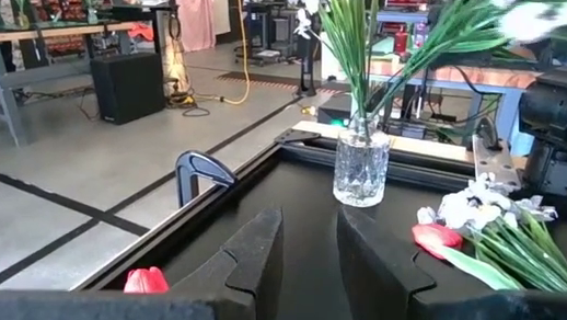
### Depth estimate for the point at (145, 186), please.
7.2 ft

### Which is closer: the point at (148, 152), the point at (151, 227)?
the point at (151, 227)

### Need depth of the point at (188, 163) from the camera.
1.5 ft

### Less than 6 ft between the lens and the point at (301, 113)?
no

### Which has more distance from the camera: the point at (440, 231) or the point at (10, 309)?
the point at (440, 231)

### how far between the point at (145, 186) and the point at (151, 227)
1.5 ft

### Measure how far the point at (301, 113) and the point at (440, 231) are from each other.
10.5 ft

